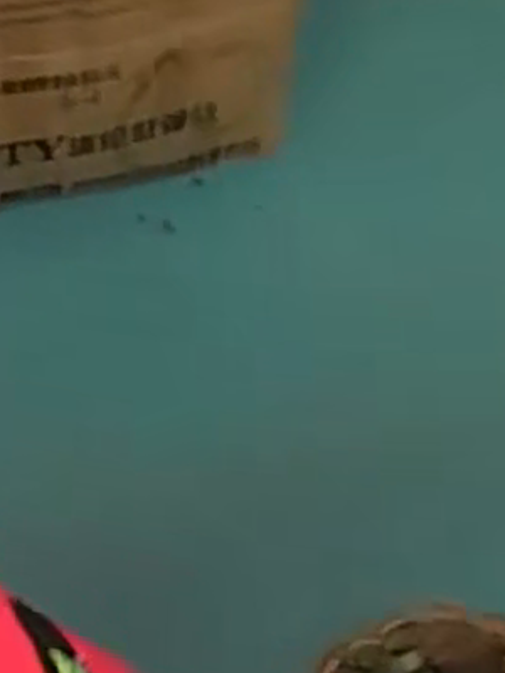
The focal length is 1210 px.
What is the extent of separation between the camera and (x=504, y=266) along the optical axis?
184.6 cm

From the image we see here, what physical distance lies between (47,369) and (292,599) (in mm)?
513

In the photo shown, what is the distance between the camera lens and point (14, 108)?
129.5cm

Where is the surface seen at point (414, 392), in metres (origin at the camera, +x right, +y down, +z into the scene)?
(0.245, 0.085, 1.861)

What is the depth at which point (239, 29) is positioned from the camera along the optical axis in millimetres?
1335

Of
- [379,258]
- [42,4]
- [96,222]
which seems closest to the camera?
[42,4]

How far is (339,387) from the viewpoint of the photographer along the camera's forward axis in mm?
1840

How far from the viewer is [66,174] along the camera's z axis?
143.8cm

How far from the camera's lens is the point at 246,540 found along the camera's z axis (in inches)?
72.97

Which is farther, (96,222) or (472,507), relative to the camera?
(472,507)

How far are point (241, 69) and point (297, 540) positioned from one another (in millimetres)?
801

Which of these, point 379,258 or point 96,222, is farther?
point 379,258

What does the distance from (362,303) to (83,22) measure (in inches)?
28.17

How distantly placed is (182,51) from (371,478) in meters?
0.797

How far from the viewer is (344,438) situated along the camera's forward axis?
6.075ft

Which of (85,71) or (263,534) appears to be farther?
(263,534)

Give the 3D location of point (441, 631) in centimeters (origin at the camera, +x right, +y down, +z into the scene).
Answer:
(11.7, 18.3, 76.5)

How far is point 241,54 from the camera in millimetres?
1362

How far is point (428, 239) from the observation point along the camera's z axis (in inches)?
71.62

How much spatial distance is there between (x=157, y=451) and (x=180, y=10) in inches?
30.81

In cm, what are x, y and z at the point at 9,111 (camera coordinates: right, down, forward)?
(-26.3, -24.4, 129.3)

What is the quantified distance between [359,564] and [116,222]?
660 mm

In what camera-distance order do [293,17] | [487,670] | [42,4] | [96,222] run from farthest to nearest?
1. [96,222]
2. [293,17]
3. [42,4]
4. [487,670]
